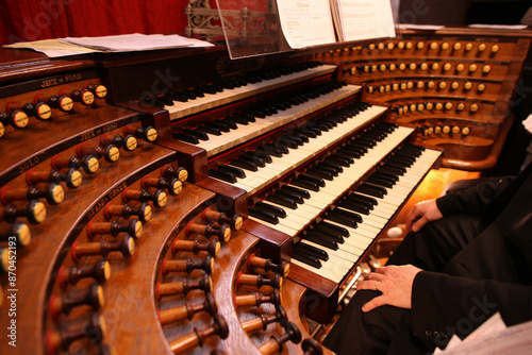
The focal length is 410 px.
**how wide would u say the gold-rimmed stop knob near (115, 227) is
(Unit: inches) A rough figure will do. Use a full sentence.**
The gold-rimmed stop knob near (115, 227) measures 1 inch across.

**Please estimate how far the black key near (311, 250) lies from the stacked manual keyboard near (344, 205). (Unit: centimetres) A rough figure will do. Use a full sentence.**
A string stretched from the black key near (311, 250) to the stacked manual keyboard near (344, 205) would measure 24 centimetres.

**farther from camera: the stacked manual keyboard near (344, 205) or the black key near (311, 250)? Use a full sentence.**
Given the stacked manual keyboard near (344, 205) and the black key near (311, 250), the farther one from the lens is the stacked manual keyboard.

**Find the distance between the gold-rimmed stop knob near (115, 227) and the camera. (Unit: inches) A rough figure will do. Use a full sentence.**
The distance between the lens and the gold-rimmed stop knob near (115, 227) is 28 inches.

